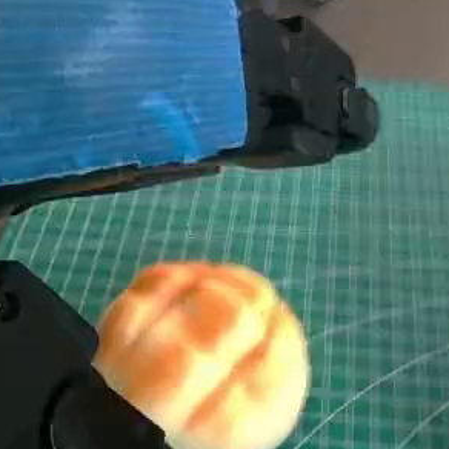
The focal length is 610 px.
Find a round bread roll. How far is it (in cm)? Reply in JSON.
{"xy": [205, 348], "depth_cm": 20.2}
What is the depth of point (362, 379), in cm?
24.2
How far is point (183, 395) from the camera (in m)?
0.195
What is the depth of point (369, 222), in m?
0.288
